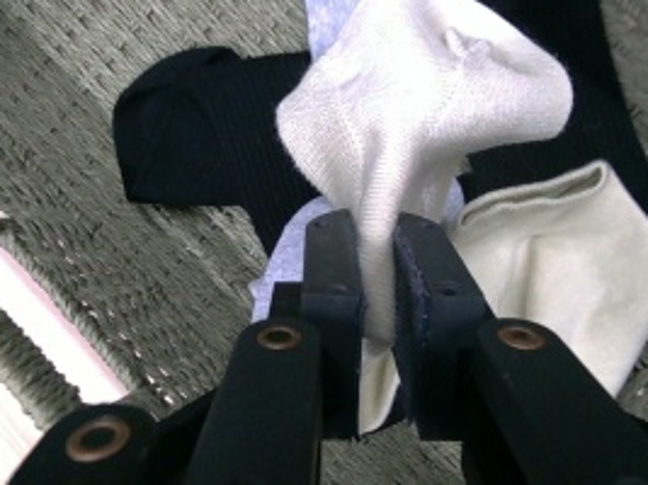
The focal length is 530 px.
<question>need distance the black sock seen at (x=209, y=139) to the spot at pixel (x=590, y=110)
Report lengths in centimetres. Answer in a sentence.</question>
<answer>The distance from the black sock seen at (x=209, y=139) to the spot at pixel (x=590, y=110) is 17.0 cm.</answer>
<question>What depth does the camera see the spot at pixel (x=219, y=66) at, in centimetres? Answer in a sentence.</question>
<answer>From the lens, the spot at pixel (x=219, y=66) is about 24.0 cm away.</answer>
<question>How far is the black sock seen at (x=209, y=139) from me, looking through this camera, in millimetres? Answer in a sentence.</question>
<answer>The range from the camera to the black sock seen at (x=209, y=139) is 245 mm.</answer>
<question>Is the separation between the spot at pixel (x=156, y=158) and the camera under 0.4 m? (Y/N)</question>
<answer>Y</answer>
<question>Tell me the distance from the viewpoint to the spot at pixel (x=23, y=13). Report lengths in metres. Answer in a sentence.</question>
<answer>From the lens, the spot at pixel (x=23, y=13) is about 0.271 m away.</answer>
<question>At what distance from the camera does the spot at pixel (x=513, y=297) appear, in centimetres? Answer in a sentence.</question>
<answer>From where the picture was taken, the spot at pixel (x=513, y=297) is about 22.4 cm away.</answer>
